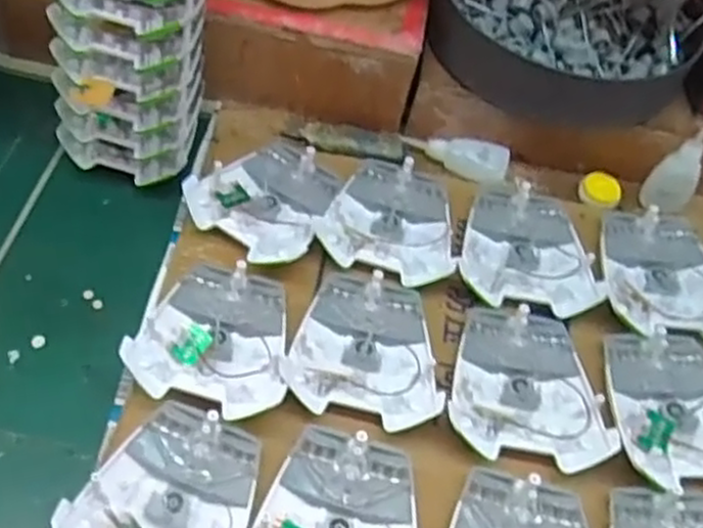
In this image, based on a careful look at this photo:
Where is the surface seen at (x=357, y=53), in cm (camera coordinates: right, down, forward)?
(0.3, -16.4, 59.3)

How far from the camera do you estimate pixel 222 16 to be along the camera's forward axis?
0.579 m

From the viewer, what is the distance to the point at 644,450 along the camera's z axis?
498mm

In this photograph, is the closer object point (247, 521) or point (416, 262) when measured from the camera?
point (247, 521)

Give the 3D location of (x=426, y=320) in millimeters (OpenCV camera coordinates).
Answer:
(50, 39, 532)

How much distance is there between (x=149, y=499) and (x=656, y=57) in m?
0.503

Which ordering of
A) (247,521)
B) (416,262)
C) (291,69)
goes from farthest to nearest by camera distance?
(291,69) → (416,262) → (247,521)

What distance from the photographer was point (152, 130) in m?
0.543

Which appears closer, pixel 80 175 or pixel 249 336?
pixel 249 336

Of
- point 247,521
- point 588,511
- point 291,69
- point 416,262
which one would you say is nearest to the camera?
point 247,521

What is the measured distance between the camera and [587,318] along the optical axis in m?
0.563

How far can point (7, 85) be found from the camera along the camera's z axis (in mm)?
614

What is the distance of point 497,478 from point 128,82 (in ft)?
1.183

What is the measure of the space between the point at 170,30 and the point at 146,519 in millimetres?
308

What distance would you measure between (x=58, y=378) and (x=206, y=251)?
0.134 meters

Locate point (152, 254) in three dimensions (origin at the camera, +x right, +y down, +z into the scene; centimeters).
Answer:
(-14.6, -0.7, 54.5)

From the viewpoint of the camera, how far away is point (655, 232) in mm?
604

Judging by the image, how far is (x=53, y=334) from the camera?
0.496 meters

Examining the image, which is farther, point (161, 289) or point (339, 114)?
point (339, 114)

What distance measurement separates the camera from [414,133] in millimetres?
652

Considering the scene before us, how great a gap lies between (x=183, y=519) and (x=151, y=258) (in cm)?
19.6

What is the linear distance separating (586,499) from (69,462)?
31.2 centimetres

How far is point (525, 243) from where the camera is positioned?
0.576 meters
